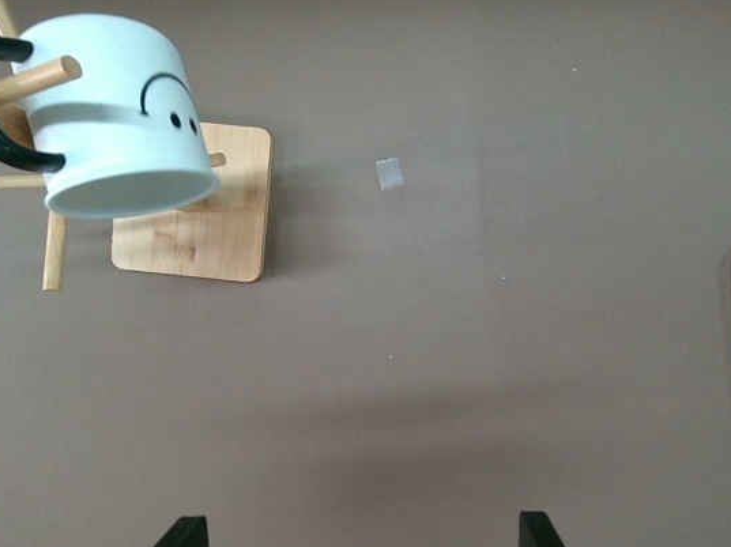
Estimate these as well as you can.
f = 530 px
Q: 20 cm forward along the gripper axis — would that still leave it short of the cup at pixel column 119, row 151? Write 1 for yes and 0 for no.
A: 0
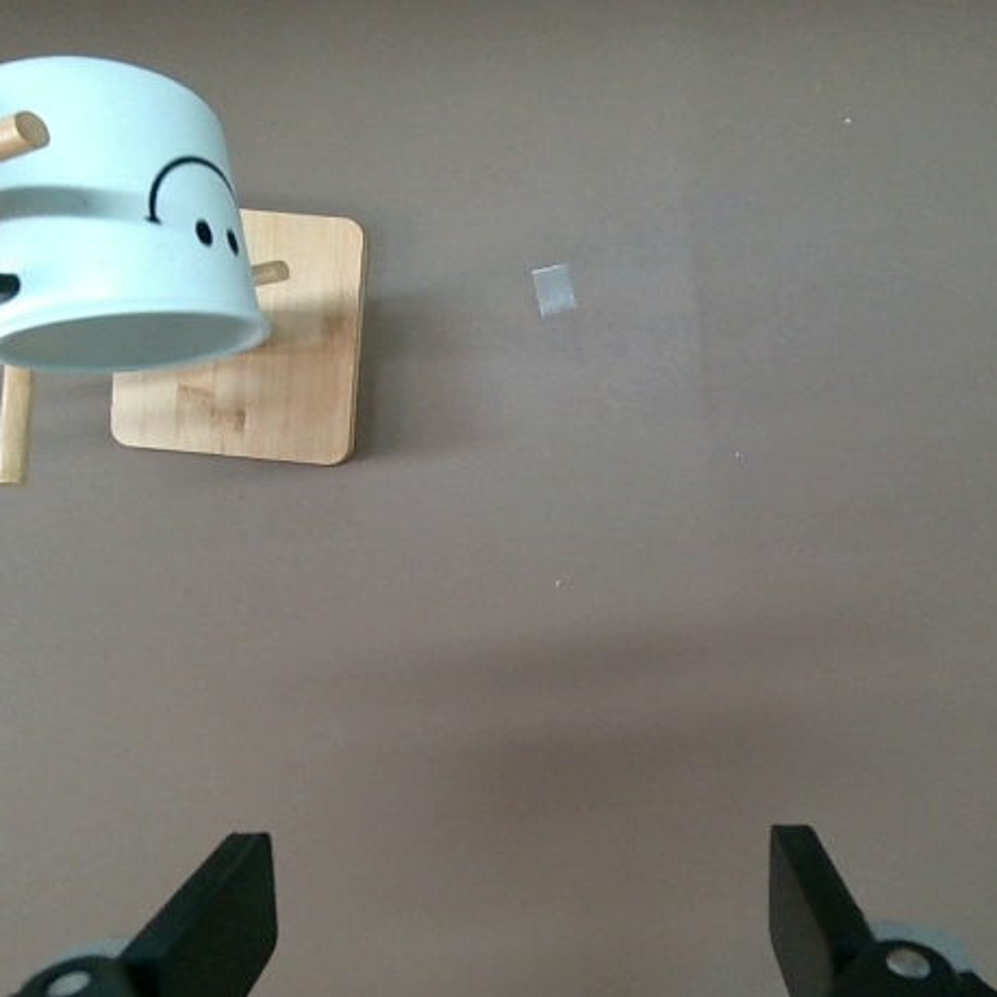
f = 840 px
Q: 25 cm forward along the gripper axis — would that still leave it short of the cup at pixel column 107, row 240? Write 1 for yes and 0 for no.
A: 0
